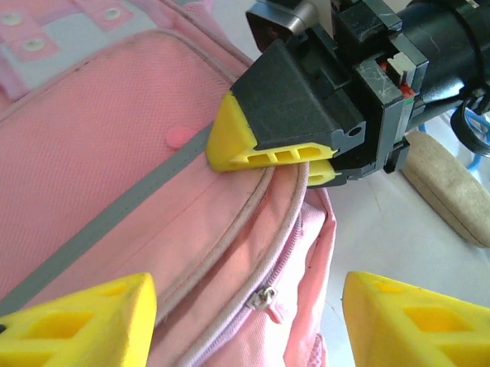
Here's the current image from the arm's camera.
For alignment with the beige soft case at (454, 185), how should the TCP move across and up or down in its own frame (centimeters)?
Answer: right: 24.3 and down: 11.0
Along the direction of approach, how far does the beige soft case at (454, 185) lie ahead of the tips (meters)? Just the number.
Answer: 0.264
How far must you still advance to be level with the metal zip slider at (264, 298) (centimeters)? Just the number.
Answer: 3.8
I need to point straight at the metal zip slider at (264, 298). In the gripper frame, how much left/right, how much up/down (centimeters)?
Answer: right: 0.8 and down: 4.5
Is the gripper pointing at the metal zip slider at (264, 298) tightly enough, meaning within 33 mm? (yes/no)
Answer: No.
